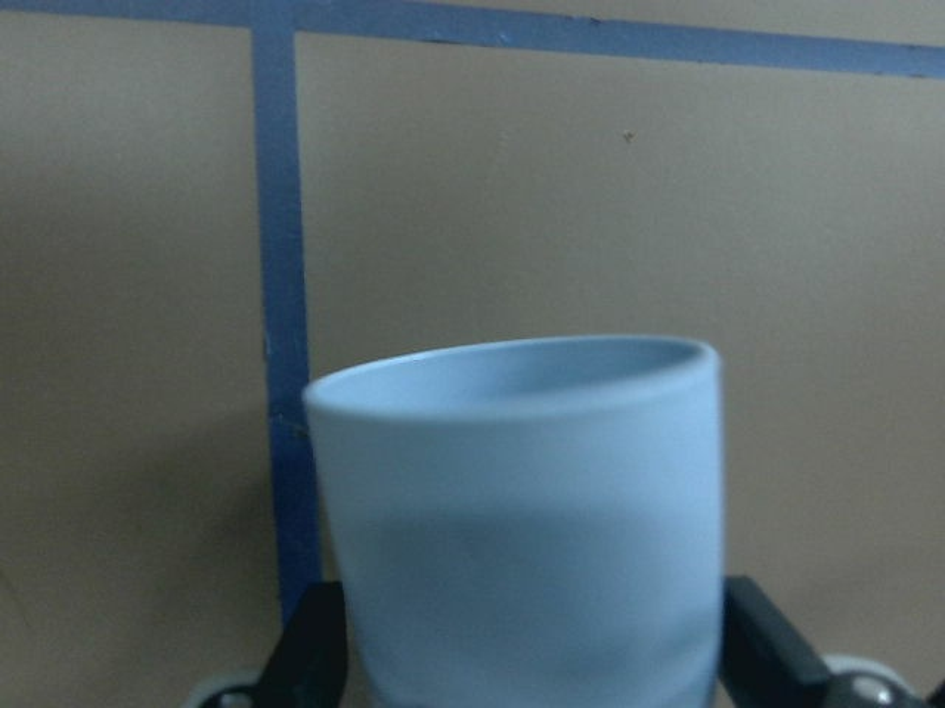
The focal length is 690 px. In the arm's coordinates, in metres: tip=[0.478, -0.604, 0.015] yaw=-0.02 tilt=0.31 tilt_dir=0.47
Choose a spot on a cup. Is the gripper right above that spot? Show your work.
Cup: at (523, 490)
Going straight down, the gripper lands at: (526, 602)
Offset right in the picture ≈ -0.017 m
Offset up in the picture ≈ 0.034 m
Picture right, in the arm's axes = (cos(yaw), sin(yaw)) = (cos(-0.02), sin(-0.02)) = (1.000, -0.020)
Picture up, in the arm's axes = (-sin(yaw), cos(yaw)) = (0.020, 1.000)
Move = offset right × picture right + offset up × picture up = -0.017 × (1.000, -0.020) + 0.034 × (0.020, 1.000) = (-0.016, 0.034) m
Goal = tip + move = (0.478, -0.604) + (-0.016, 0.034) = (0.462, -0.570) m
Length of the move = √((-0.016)² + 0.034²) = 0.038 m
Lined up (within 0.02 m)? 0.038 ≥ 0.02, so no
